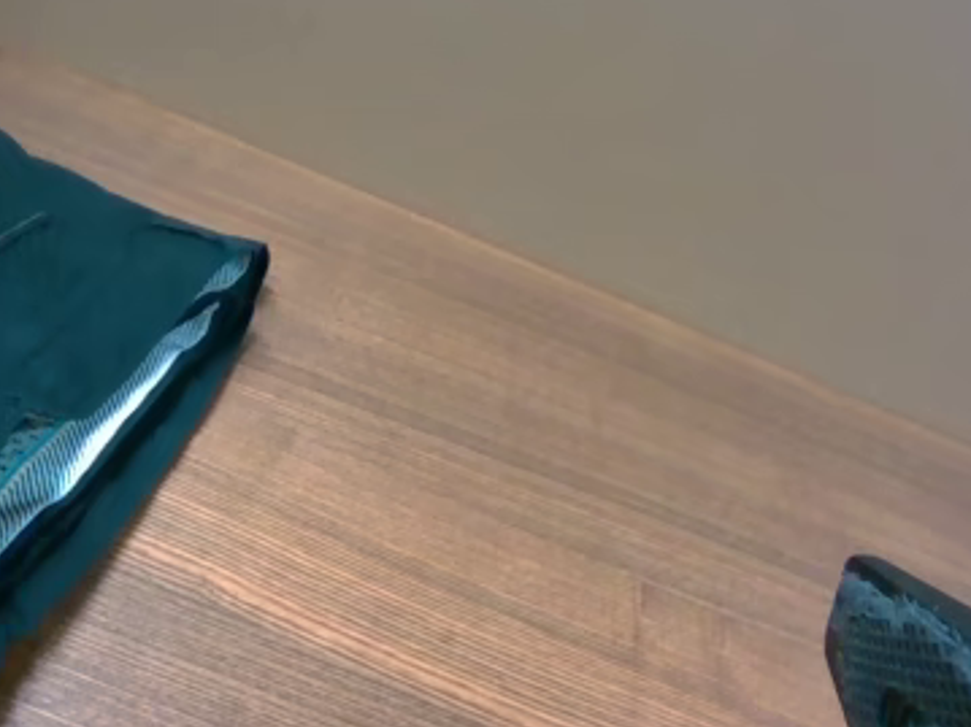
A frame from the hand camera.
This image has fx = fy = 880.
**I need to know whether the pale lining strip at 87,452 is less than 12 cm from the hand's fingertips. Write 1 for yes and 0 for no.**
0

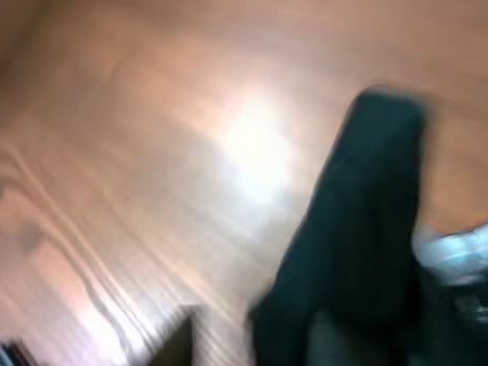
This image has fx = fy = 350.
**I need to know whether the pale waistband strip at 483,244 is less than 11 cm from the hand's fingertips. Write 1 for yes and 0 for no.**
0

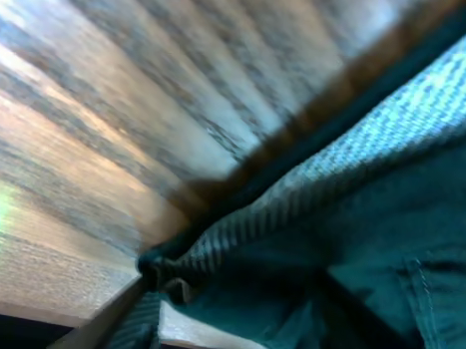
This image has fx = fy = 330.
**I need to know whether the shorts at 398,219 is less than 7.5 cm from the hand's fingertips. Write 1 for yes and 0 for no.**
1

